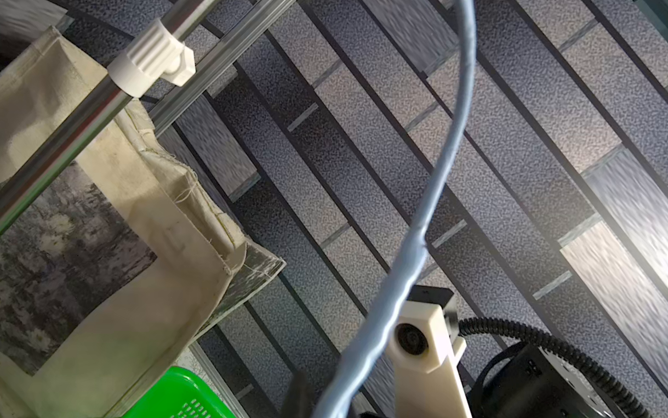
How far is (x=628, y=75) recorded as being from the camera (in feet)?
2.013

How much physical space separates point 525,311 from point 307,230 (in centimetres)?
40.7

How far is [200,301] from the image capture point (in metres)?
0.368

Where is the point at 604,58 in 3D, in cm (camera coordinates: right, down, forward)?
(43.9, -23.2, 61.3)

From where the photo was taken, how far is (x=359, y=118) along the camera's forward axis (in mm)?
676

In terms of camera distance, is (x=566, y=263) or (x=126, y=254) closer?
(x=126, y=254)

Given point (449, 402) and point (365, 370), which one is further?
point (449, 402)

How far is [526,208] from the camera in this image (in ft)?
2.162

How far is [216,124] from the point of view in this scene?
71.9 cm

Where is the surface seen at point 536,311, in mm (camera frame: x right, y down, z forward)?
(350, 163, 684)

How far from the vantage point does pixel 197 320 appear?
1.202 ft

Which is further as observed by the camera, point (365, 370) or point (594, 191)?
point (594, 191)

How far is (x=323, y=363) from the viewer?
2.453ft

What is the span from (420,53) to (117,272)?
56.5 centimetres

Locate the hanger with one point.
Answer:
[469,67]

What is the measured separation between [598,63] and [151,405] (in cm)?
82.3

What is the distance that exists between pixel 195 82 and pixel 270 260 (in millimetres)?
411

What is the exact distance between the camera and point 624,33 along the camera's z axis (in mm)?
606
